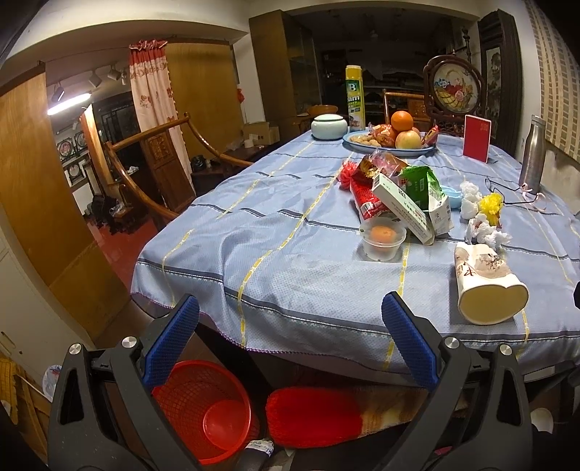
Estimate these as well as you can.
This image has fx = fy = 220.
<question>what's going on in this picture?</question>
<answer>an open gripper faces a cloth-covered table with snack packages, a plate of fruit, a bottle and other odds and ends, in a room with wooden furniture and a red basin on the floor.</answer>
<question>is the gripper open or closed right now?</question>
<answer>it's open</answer>
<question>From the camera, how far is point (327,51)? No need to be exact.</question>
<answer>3.5m</answer>
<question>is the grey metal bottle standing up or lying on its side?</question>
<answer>standing upright</answer>
